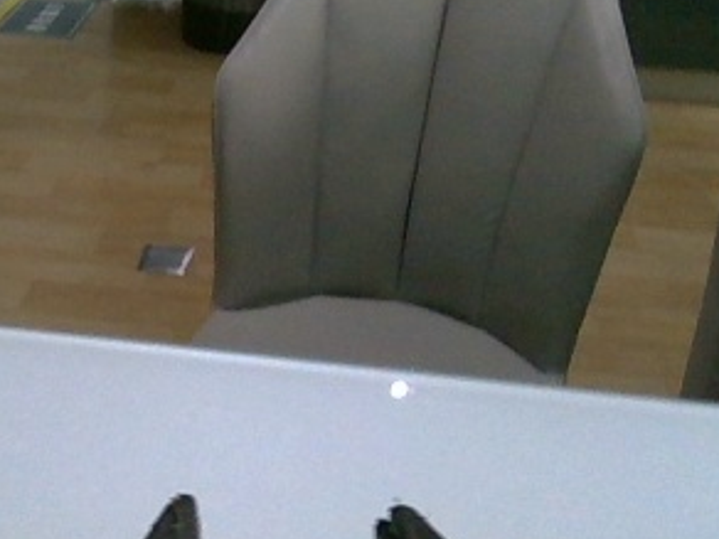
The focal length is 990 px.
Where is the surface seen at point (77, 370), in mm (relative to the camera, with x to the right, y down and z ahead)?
(-197, 70, 667)

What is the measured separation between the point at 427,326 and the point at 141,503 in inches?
23.33

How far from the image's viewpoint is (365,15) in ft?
3.275

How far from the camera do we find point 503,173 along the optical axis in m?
1.024

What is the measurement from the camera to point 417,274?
108.5 centimetres

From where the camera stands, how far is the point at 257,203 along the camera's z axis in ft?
3.373

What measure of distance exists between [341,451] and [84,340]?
211 mm

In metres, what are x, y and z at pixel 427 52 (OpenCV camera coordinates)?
(0.063, -0.213, 1.012)

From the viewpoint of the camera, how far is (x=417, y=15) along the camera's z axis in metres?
1.002

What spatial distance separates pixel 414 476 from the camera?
614 millimetres

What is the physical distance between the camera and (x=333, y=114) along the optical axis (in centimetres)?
102.2

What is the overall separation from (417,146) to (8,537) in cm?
63.5

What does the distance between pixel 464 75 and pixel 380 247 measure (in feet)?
0.646

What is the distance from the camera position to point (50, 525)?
0.535 metres

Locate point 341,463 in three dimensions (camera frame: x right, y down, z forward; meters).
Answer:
(-0.012, 0.122, 0.616)

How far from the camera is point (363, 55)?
39.63 inches
